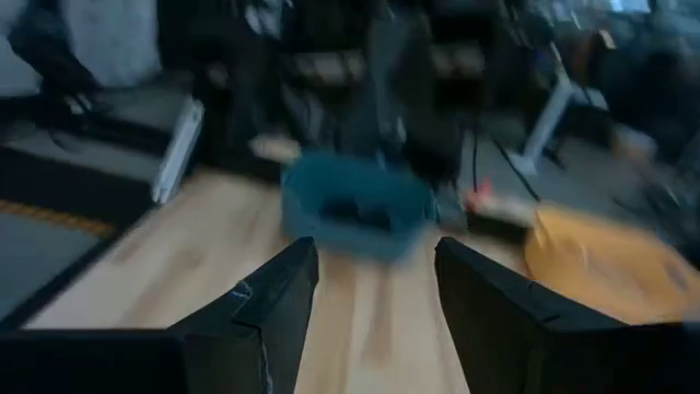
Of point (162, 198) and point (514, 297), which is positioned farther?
point (162, 198)

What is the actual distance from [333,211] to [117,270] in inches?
9.39

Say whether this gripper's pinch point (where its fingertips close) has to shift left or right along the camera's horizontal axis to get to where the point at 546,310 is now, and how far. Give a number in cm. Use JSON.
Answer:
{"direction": "right", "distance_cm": 2.5}

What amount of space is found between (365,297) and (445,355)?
10.0 cm

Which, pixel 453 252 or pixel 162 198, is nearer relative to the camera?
pixel 453 252

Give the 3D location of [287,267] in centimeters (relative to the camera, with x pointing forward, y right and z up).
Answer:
(8.2, -1.4, -1.7)

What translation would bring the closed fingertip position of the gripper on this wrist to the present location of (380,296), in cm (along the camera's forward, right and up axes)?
(29.4, 2.5, -9.7)

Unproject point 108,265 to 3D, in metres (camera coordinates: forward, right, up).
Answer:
(0.349, -0.237, -0.071)

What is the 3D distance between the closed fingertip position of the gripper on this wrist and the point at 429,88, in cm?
12.9

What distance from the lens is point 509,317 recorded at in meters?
0.068

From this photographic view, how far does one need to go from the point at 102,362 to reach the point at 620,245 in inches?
22.35

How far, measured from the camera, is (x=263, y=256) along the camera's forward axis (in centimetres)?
41.5

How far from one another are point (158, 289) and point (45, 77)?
1.362 ft

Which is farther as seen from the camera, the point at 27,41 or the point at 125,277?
the point at 27,41

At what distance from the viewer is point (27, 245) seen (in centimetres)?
34.2

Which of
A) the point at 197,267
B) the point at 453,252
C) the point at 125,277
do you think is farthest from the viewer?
the point at 197,267

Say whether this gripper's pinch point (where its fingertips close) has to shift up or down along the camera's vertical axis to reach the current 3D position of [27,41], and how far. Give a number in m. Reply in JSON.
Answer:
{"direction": "up", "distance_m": 0.232}

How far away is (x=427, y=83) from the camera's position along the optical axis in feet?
0.665

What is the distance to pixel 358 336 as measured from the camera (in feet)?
1.146

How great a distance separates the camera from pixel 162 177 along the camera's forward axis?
43.2 centimetres

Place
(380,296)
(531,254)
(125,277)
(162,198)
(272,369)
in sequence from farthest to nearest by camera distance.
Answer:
1. (531,254)
2. (162,198)
3. (380,296)
4. (125,277)
5. (272,369)

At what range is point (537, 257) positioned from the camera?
1.523 ft

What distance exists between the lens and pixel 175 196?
465mm

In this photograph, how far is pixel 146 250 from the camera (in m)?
0.380

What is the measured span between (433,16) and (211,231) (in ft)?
1.164

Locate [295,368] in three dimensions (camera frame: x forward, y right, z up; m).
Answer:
(0.083, -0.012, -0.041)

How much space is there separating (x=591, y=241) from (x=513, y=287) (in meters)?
0.480
